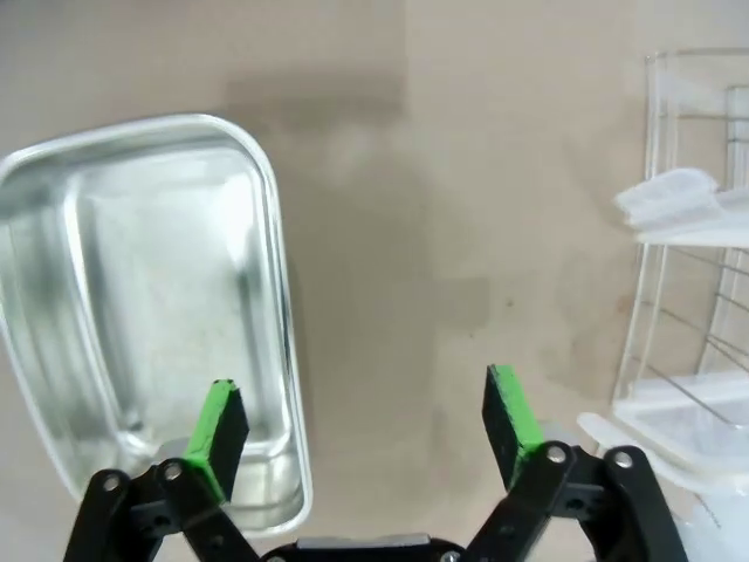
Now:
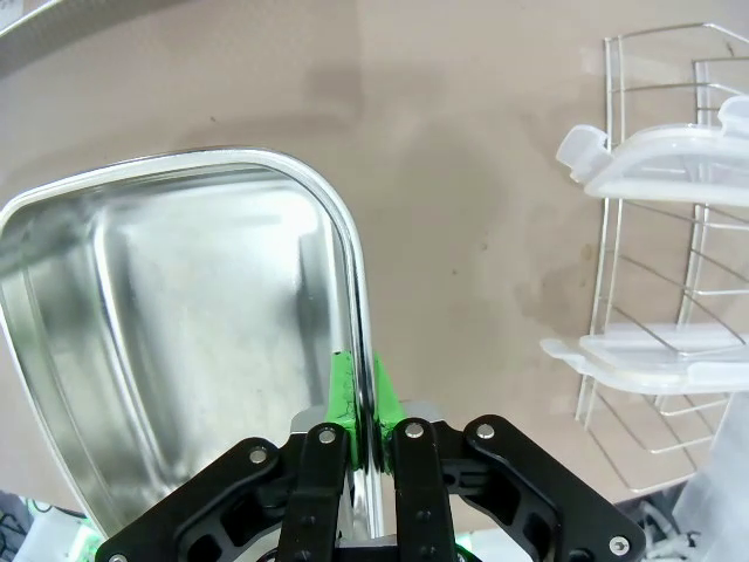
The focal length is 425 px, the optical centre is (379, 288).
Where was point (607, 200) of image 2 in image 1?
[647, 245]
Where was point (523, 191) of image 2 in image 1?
[559, 234]
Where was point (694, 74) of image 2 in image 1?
[728, 101]
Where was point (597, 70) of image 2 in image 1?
[640, 90]
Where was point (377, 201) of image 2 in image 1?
[380, 246]
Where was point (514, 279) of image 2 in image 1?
[541, 340]
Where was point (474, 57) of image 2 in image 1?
[509, 63]
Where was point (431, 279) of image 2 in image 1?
[444, 344]
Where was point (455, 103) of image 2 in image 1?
[485, 120]
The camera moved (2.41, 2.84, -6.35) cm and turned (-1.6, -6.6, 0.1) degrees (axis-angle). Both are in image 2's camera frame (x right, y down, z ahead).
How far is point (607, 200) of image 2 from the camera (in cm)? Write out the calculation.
Match in image 1: (647, 245)
Lens distortion: too large to triangulate
Estimated depth ≈ 25.8 cm
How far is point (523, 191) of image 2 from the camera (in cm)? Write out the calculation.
Match in image 1: (559, 234)
Lens distortion: too large to triangulate
Estimated depth ≈ 25.7 cm
